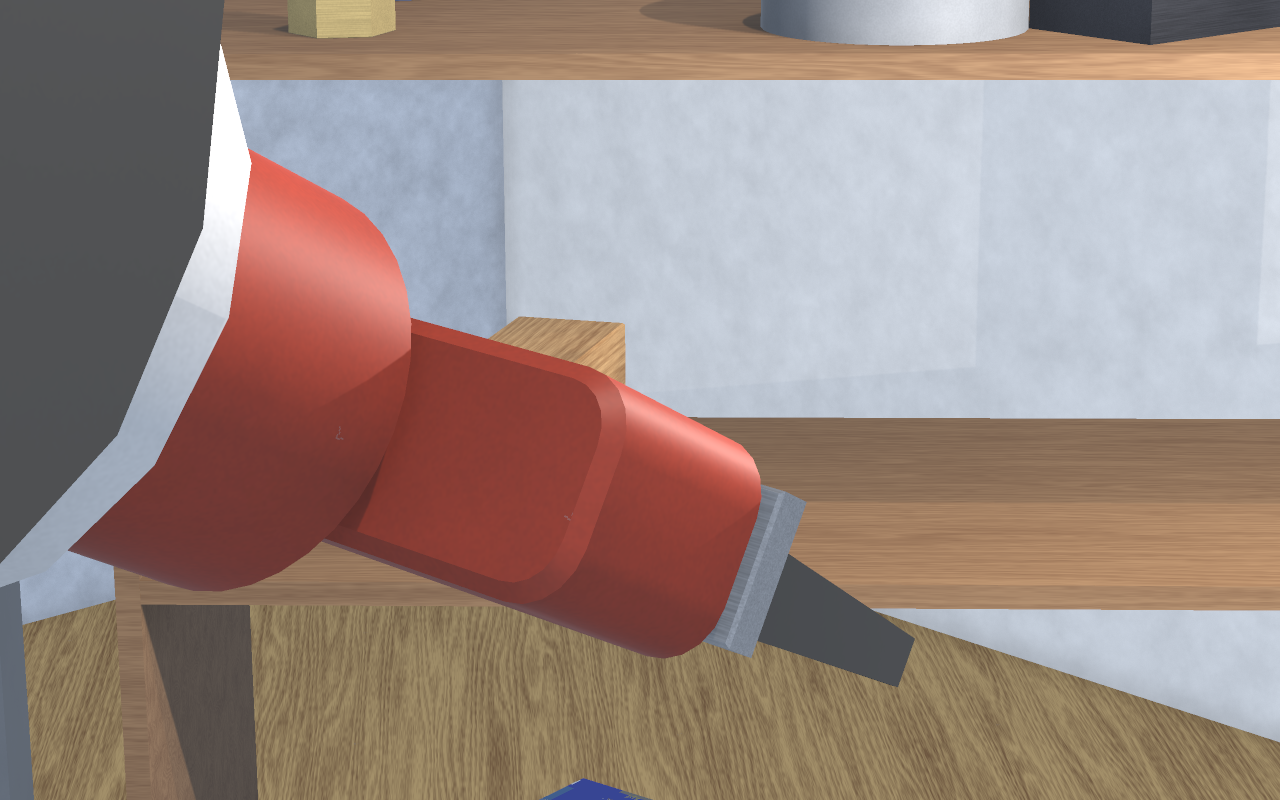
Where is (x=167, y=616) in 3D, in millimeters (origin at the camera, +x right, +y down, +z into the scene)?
(-206, 95, 1230)

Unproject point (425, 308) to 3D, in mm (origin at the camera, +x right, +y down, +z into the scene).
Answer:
(-313, -134, 4115)

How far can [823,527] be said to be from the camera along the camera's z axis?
1.236 meters

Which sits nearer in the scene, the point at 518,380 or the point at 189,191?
the point at 189,191

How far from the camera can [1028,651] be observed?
11.767 ft

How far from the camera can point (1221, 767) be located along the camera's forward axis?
3251 mm

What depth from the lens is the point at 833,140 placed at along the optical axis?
3670 millimetres

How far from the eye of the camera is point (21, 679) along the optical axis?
4.618ft

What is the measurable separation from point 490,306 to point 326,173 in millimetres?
381

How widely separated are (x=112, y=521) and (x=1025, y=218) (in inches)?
126.10

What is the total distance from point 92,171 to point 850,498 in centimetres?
103.5

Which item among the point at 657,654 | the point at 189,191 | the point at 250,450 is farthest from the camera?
the point at 657,654

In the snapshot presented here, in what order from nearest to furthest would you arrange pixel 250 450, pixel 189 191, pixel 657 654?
1. pixel 189 191
2. pixel 250 450
3. pixel 657 654

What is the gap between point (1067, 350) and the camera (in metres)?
3.449

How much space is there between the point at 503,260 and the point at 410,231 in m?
0.189

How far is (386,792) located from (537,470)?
9.588ft

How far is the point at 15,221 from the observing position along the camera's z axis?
246mm

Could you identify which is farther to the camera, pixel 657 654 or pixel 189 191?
pixel 657 654

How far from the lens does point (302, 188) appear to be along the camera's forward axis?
0.325m

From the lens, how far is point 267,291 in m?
0.307

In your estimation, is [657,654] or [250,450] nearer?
[250,450]

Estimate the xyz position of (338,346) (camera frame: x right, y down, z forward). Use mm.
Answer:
(-34, -6, 316)

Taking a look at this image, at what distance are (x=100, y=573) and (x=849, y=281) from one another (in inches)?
42.66
